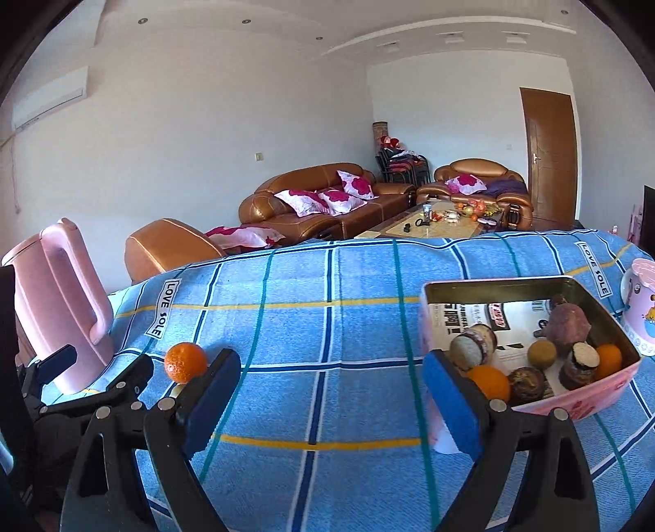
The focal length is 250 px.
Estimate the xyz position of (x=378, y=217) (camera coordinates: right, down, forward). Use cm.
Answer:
(50.6, -66.9, 254.6)

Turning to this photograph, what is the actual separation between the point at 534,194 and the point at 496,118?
1327 mm

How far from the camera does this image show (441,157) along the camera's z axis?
3.466 meters

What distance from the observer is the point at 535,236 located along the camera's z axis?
10.61 inches

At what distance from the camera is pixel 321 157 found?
309.7cm

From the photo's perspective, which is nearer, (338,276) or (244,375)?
(244,375)

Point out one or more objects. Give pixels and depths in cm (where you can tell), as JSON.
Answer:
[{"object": "pink tin box", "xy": [532, 282], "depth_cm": 21.2}, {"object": "pink cup", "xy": [641, 310]}, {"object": "round yellowish fruit", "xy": [542, 354]}, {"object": "loose orange", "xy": [185, 361], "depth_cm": 20.6}, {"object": "purple tuber", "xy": [569, 327]}, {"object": "cluttered coffee table", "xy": [430, 225], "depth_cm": 154.9}]

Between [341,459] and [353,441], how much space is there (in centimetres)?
1.7

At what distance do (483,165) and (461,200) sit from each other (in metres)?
0.995

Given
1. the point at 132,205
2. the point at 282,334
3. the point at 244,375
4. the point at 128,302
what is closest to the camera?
the point at 244,375

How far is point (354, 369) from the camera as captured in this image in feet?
0.702

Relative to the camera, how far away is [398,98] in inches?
133.43

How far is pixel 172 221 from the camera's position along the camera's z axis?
106.5 cm

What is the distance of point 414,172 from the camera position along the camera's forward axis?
340.0 centimetres

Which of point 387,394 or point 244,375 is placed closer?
point 387,394

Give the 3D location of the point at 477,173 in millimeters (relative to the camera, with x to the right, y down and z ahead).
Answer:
(2103, -1539, 2894)

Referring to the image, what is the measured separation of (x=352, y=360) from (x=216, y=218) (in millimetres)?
2420

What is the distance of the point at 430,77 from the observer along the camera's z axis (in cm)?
287.3
